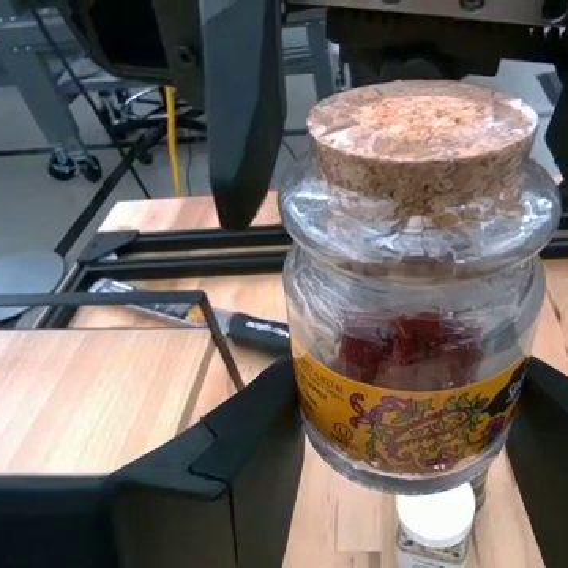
[request] Give the straight-line distance between the cork located at 422,147 and the tool tip. (in centimetres) Round it.
[reply] ~6 centimetres.
